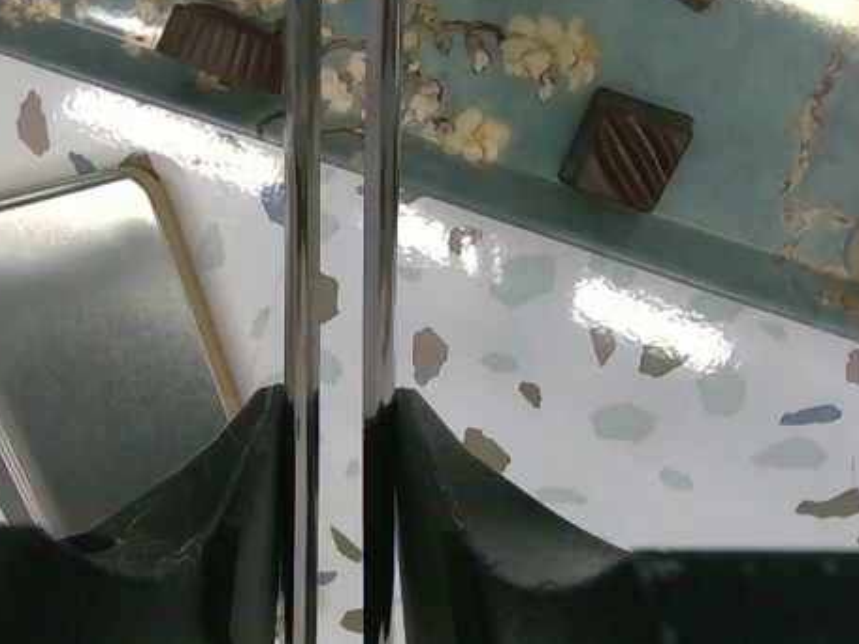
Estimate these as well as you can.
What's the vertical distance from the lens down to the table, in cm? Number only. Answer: 21.9
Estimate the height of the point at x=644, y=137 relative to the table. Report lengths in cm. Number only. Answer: 2.0
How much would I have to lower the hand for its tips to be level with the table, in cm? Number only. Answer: 9.3
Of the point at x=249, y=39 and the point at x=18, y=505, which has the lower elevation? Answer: point at x=18, y=505
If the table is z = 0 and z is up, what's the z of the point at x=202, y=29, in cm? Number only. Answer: 2.6
